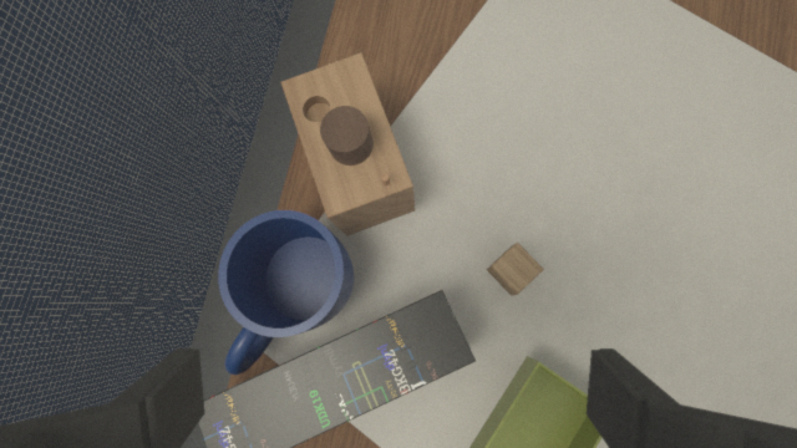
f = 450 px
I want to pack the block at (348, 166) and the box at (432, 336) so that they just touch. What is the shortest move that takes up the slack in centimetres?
5.9
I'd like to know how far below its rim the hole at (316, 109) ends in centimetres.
1.0
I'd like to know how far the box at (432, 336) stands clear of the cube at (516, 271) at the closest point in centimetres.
3.6
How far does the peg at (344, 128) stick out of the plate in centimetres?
2.4
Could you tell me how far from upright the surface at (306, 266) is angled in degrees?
90
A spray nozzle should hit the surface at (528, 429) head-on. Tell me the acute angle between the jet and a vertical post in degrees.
0
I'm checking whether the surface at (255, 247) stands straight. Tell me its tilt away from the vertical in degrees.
2
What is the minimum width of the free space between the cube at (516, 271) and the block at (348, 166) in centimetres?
6.4
